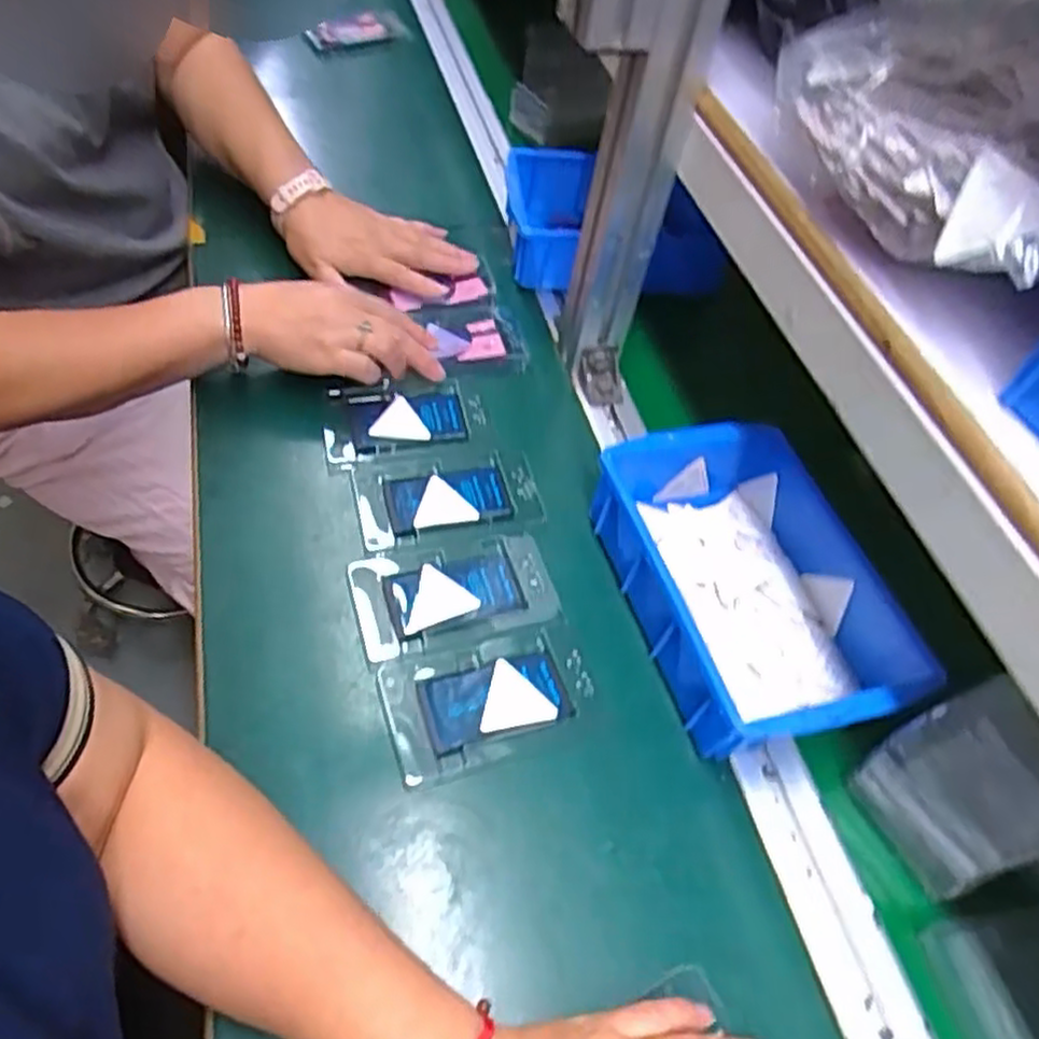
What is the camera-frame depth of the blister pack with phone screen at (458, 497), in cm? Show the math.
Edge pixels: (356, 513), (533, 477)
Actual span across the view ≈ 12.8 cm
Span in pixels = √((533 − 356)² + (513 − 477)²) = 181 px
Focal length ≈ 790 px
Depth = focal length × actual span / span in pixels = 790 × 12.8 / 181 = 55.9 cm
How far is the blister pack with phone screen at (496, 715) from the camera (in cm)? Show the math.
Edge pixels: (389, 731), (588, 673)
Actual span across the view ≈ 12.4 cm
Span in pixels = √((588 − 389)² + (731 − 673)²) = 207 px
Depth = focal length × actual span / span in pixels = 790 × 12.4 / 207 = 47.3 cm
